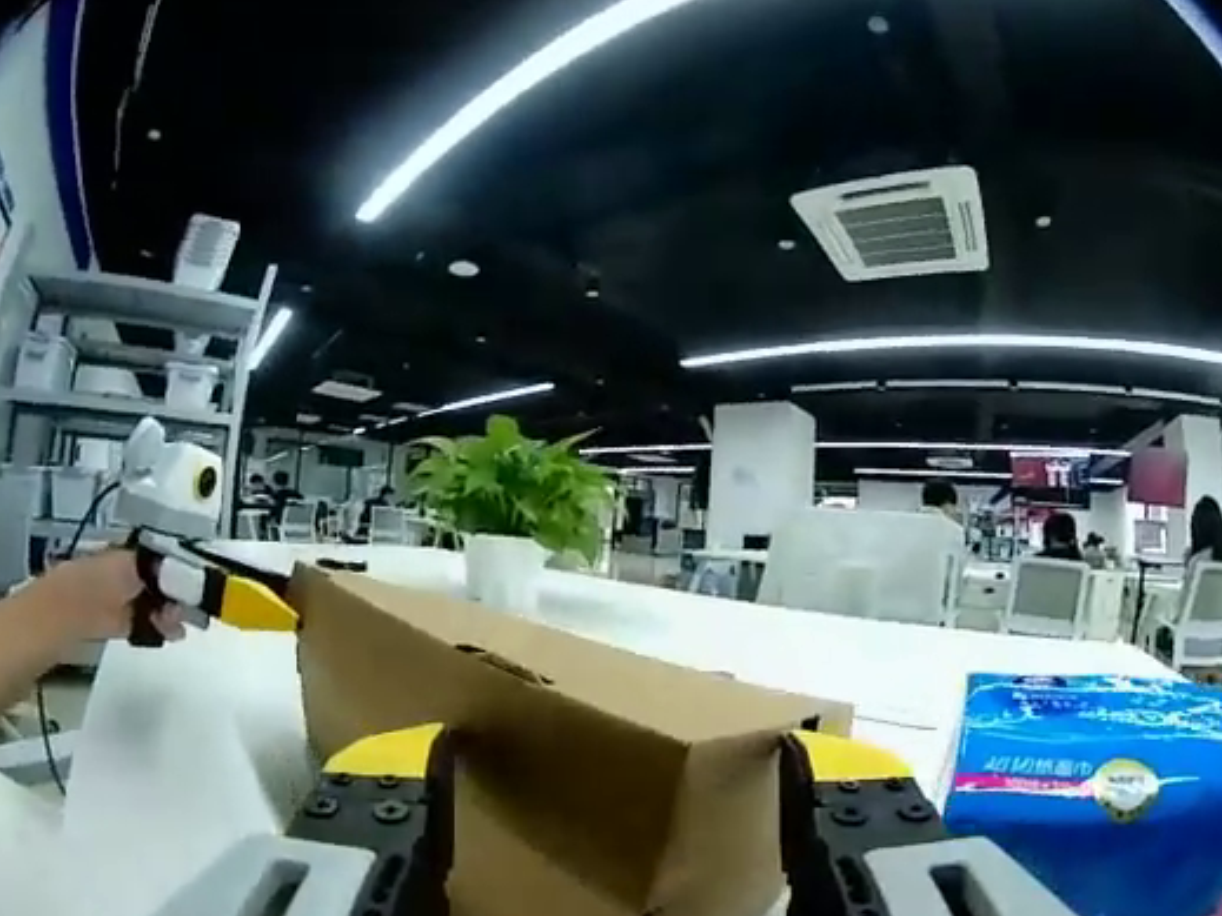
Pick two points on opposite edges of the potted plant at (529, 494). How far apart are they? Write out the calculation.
True span ≈ 24.5 cm
Endpoints: (463, 531), (587, 463)
Span in the image = √((587 − 463)² + (531 − 463)²) = 141 px
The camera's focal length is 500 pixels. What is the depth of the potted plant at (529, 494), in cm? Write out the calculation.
Distance from the camera = focal length × true span ÷ span in the image = 500 × 24.5 ÷ 141 = 86.9 cm
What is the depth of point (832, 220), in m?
1.95
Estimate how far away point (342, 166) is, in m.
1.93
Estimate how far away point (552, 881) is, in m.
0.10
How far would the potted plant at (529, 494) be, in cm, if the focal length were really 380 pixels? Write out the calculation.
Distance from the camera = focal length × true span ÷ span in the image = 380 × 24.5 ÷ 141 = 66.0 cm
